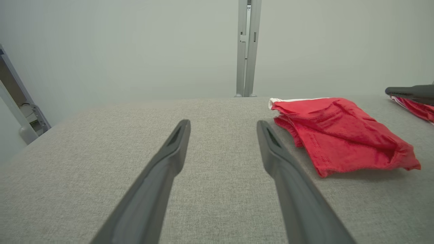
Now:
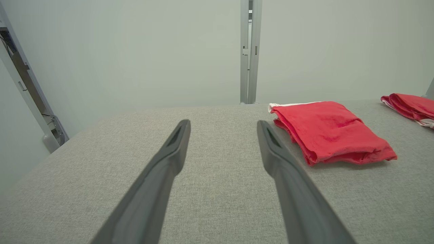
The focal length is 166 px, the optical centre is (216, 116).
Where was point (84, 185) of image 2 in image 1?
[44, 197]
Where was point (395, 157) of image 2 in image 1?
[416, 166]
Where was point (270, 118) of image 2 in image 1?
[270, 115]
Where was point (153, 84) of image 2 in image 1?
[141, 72]
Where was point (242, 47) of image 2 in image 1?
[240, 33]
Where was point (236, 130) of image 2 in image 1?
[230, 130]
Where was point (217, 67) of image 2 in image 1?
[212, 55]
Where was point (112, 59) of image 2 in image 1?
[94, 43]
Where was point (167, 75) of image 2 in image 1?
[156, 62]
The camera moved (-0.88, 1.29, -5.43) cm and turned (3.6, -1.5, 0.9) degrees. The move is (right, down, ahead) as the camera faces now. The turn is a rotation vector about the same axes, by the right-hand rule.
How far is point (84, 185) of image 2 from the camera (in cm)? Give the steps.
Same point in image 1: (44, 197)
Lens distortion: too large to triangulate
Estimated depth ≈ 26.2 cm
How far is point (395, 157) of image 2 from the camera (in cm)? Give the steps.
Same point in image 1: (416, 166)
Lens distortion: too large to triangulate
Estimated depth ≈ 24.3 cm
